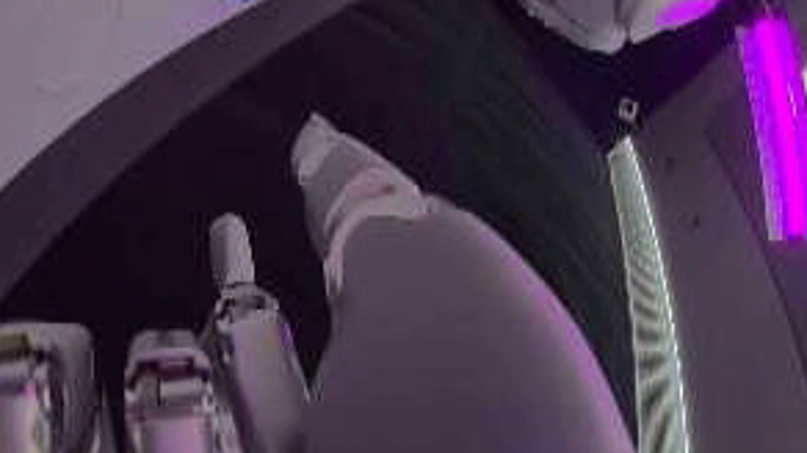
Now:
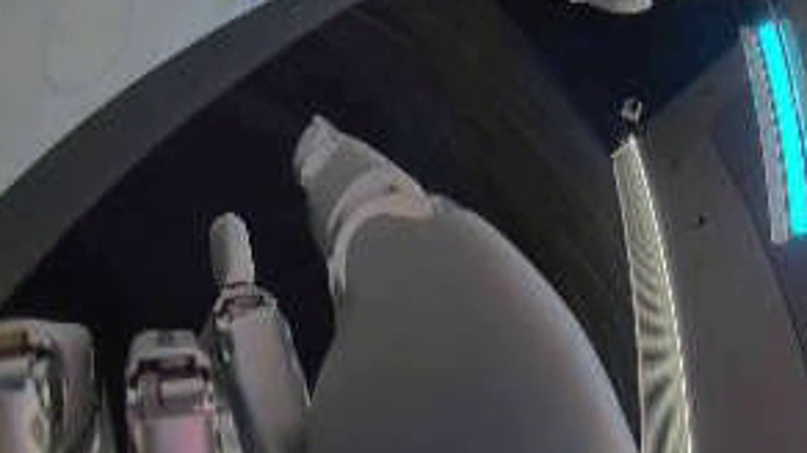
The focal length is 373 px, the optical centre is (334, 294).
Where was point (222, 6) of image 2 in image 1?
[212, 8]
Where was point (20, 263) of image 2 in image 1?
[11, 267]
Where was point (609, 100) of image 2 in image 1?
[605, 100]
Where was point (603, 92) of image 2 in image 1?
[599, 92]
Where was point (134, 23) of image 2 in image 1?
[122, 26]
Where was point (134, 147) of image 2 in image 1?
[125, 150]
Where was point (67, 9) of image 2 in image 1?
[54, 14]
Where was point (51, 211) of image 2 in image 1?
[41, 214]
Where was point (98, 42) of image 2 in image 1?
[86, 46]
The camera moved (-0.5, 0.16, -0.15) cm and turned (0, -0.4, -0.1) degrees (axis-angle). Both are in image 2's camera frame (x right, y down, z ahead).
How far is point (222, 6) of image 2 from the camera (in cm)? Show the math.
Match in image 1: (212, 8)
Lens distortion: too large to triangulate
Depth by eye ≈ 26.7 cm
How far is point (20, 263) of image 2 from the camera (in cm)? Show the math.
Match in image 1: (11, 267)
Lens distortion: too large to triangulate
Depth by eye ≈ 22.5 cm
